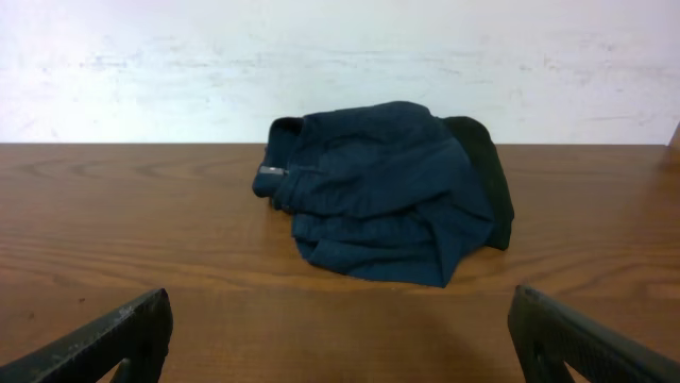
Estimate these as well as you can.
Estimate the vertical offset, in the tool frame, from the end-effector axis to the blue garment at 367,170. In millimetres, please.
down by 76 millimeters
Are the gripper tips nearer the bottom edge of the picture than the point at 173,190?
yes
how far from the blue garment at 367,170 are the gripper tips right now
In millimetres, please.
~316 millimeters
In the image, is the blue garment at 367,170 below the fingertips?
no
